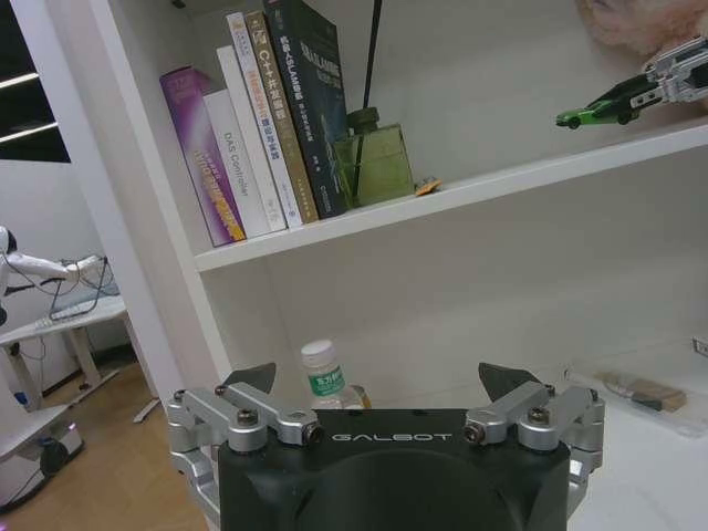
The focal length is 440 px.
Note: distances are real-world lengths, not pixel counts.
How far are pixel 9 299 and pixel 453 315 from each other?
12.086 feet

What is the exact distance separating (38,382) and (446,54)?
13.103ft

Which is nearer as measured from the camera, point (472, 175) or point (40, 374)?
point (472, 175)

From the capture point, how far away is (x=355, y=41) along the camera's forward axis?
631 mm

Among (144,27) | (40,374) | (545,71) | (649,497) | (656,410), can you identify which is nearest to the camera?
(649,497)

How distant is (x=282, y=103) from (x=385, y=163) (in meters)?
0.14

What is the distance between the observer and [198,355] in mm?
762

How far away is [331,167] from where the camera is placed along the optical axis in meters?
0.51

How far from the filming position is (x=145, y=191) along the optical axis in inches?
27.76

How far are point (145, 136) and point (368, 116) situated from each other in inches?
10.14

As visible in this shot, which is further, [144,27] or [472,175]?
[472,175]

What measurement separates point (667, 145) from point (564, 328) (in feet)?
1.18

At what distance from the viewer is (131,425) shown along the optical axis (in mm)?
2684

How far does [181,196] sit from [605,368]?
0.66m

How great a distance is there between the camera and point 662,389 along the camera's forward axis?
0.57 metres

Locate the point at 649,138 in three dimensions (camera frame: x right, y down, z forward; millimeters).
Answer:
(297, -135, 437)

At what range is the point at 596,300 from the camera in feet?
2.28

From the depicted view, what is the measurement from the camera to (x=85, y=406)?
3179 mm

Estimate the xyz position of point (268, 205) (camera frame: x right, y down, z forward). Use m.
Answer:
(-0.102, -0.078, 0.507)

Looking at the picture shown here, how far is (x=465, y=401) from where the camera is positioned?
0.70 meters

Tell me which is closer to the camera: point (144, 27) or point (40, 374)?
point (144, 27)

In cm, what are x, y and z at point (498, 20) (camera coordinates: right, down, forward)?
(20.3, -35.9, 61.6)

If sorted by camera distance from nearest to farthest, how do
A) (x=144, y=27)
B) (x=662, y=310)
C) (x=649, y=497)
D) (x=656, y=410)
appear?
(x=649, y=497) → (x=144, y=27) → (x=656, y=410) → (x=662, y=310)
